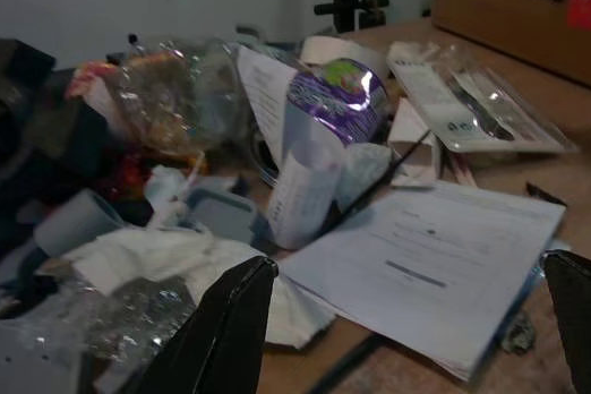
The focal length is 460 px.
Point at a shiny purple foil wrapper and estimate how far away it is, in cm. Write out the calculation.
Pixel: (342, 93)
Endpoints: (311, 72), (380, 125)
Size in pixels = sqrt((380 - 311)**2 + (125 - 72)**2) = 87 px
Physical size ~ 5.8 cm
Distance from the camera = focal length * physical size / size in pixels = 460 * 5.8 / 87 = 30.7 cm
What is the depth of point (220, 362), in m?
0.072
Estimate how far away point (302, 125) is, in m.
0.249
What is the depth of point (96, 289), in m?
0.182
